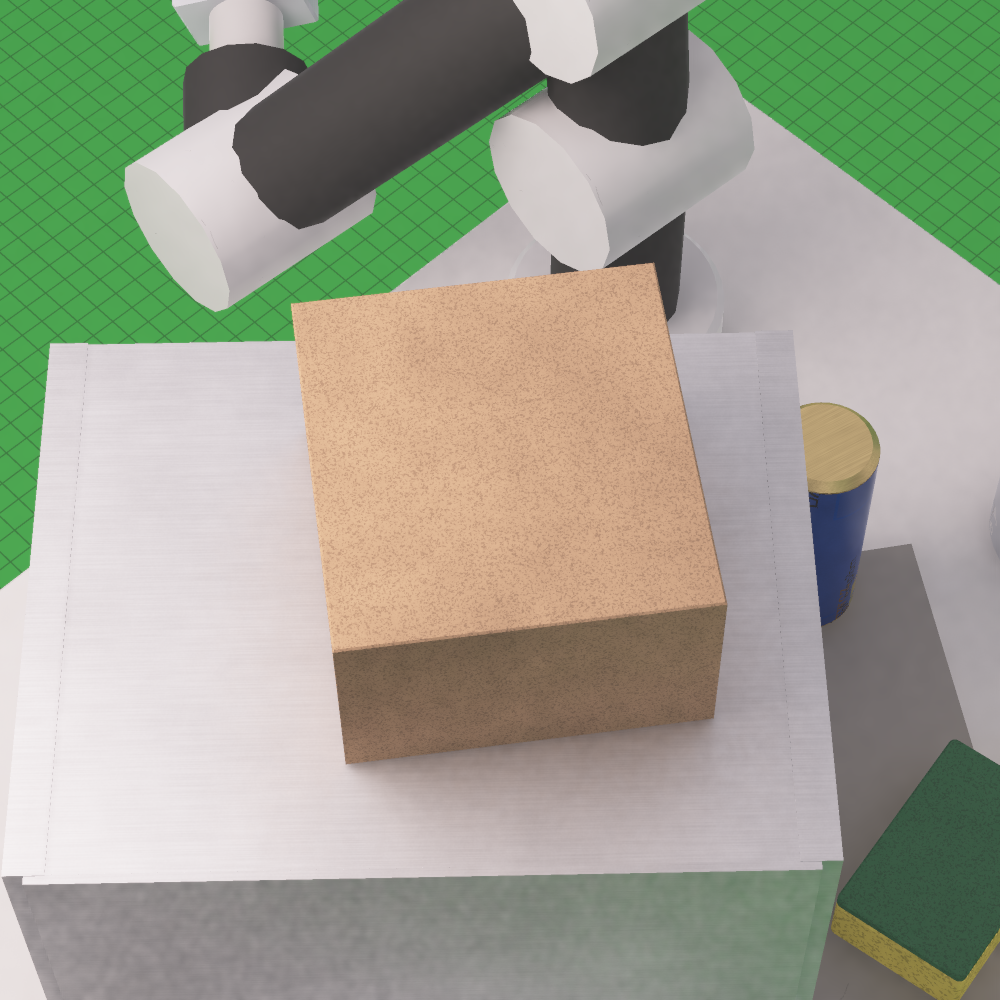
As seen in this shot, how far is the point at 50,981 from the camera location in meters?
1.133

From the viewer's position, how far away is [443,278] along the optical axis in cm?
152.7

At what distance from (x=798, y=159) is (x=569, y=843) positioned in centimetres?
63.2

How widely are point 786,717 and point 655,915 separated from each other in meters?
0.095

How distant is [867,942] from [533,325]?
0.381 metres

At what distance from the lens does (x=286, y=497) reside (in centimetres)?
114.5

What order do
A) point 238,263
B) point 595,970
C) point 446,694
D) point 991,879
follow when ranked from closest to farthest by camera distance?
point 446,694 < point 595,970 < point 991,879 < point 238,263

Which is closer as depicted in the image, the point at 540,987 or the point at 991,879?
the point at 540,987

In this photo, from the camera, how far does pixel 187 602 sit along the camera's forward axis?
111.7 centimetres

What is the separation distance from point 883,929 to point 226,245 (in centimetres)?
47.8

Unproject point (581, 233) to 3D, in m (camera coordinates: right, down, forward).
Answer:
(0.041, -0.133, 1.353)

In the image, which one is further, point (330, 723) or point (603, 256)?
point (603, 256)

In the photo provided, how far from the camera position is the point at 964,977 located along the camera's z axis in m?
1.253

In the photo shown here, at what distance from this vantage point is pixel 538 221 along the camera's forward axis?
1.384 metres

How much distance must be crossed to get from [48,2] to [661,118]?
63.13 inches

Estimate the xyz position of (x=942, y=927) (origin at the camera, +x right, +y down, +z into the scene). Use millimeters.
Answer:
(206, 199, 1265)

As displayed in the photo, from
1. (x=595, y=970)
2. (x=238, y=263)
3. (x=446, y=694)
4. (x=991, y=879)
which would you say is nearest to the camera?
(x=446, y=694)

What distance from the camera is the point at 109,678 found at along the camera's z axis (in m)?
1.097

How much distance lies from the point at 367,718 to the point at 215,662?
87 millimetres

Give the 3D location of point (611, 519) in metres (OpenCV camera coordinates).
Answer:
(0.042, 0.007, 1.031)

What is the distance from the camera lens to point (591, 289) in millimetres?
1092

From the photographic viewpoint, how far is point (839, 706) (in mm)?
1372

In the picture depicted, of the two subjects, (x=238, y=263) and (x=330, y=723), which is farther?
(x=238, y=263)
